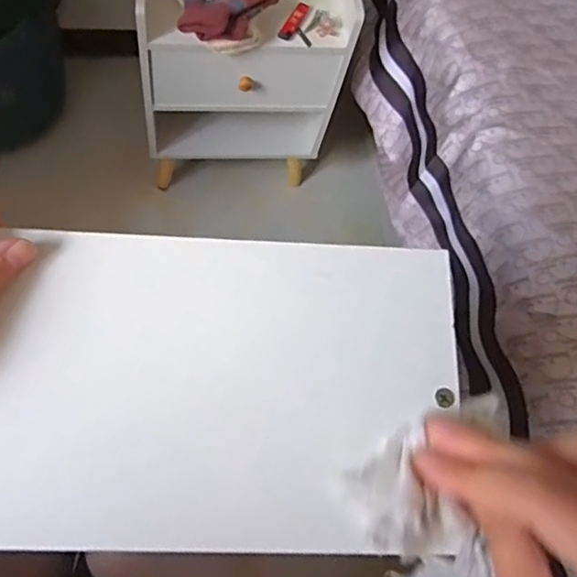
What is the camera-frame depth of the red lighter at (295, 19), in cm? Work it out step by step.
Edge pixels: (306, 4), (283, 40)
Actual size across the view: about 6.7 cm
Apparent size = sqrt((306 - 283)^2 + (40 - 4)^2) = 43 px
Focal length: about 580 px
Depth = focal length * actual size / apparent size = 580 * 6.7 / 43 = 90.4 cm
